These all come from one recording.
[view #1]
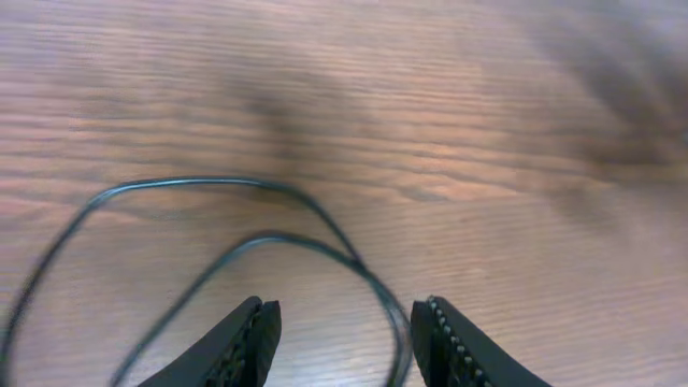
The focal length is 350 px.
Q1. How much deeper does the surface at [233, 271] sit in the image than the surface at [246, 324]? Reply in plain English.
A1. The difference in camera distance, the surface at [233, 271] minus the surface at [246, 324], is 5.4 in.

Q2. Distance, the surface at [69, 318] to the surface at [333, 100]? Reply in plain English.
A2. The real-world distance between the surface at [69, 318] and the surface at [333, 100] is approximately 8.3 in.

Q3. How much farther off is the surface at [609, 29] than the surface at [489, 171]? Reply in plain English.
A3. Along the depth axis, the surface at [609, 29] lies beyond the surface at [489, 171] by 3.3 in.

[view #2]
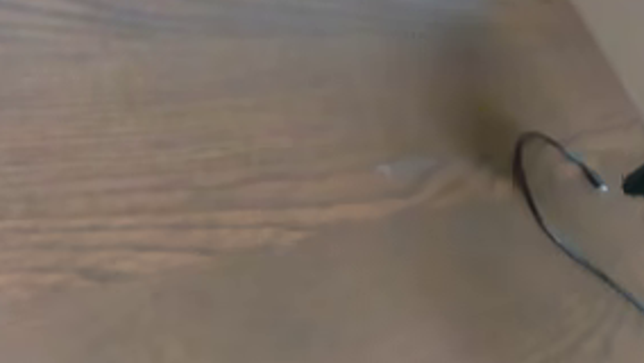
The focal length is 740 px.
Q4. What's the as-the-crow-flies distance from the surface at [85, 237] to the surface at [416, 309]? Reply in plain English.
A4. From the surface at [85, 237] to the surface at [416, 309] it is 11.3 in.

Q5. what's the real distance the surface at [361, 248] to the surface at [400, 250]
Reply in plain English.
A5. The segment joining the surface at [361, 248] and the surface at [400, 250] has a length of 1.7 in.

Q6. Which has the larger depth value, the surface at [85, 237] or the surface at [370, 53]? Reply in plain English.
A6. Between the surface at [85, 237] and the surface at [370, 53], the greater distance from the camera belongs to the surface at [370, 53].

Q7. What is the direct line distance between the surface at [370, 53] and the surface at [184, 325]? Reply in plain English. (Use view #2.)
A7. distance from the surface at [370, 53] to the surface at [184, 325] is roughly 15.0 in

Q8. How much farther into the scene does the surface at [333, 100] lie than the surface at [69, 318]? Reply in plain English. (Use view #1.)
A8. Seen from the camera, the surface at [333, 100] lies further off than the surface at [69, 318] by about 3.0 in.

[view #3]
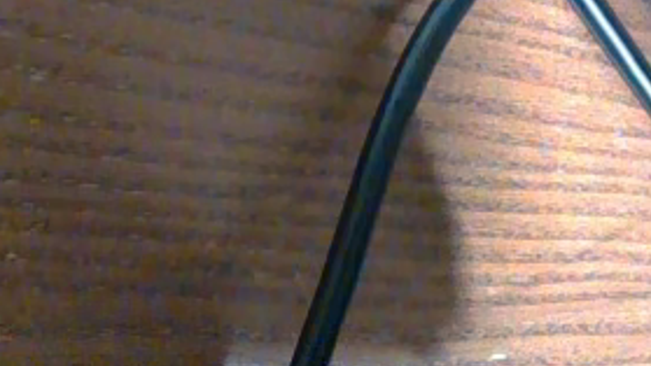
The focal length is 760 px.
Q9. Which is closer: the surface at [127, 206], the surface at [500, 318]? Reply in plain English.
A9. In the depth comparison of the surface at [127, 206] and the surface at [500, 318], the closer one is the surface at [127, 206].

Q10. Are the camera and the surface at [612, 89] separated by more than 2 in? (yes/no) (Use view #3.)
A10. yes

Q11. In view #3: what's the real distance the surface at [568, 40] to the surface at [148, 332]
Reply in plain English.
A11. Straight-line distance, the surface at [568, 40] to the surface at [148, 332]: 2.9 in.

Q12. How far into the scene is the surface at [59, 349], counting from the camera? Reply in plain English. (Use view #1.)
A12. The distance between the lens and the surface at [59, 349] is 7.2 in.

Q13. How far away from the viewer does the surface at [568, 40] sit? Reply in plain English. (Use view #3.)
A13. Seen from the camera, the surface at [568, 40] lies at a depth of 4.4 in.

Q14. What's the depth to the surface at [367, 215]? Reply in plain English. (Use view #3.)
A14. From the lens, the surface at [367, 215] is about 4.1 in away.

